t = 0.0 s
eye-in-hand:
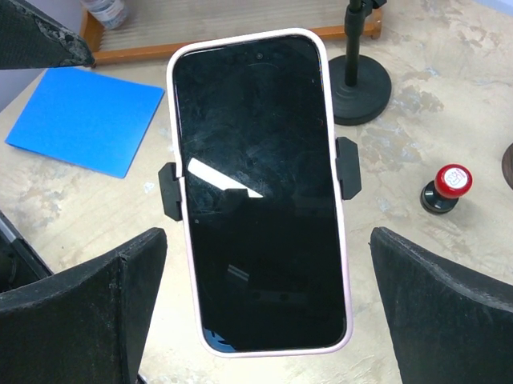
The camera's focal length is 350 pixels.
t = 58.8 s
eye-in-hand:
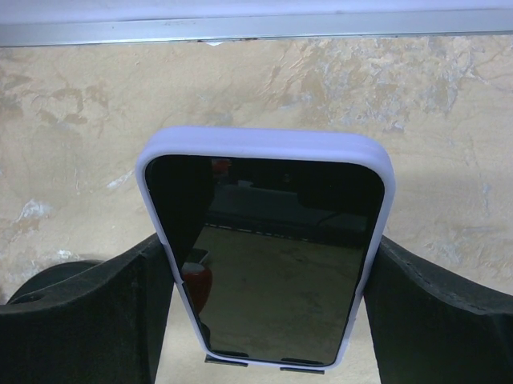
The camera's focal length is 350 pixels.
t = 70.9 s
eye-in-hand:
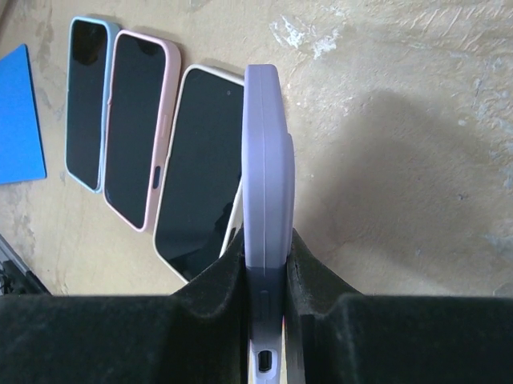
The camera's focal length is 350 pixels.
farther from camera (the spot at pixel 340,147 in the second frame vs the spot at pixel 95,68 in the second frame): The spot at pixel 95,68 in the second frame.
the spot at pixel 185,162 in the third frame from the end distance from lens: 6.5 inches.
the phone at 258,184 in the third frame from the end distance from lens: 6.3 inches.
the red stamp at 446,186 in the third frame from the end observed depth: 14.0 inches.
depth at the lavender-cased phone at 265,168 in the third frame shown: 3.3 inches.
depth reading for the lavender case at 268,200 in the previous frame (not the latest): 4.0 inches.
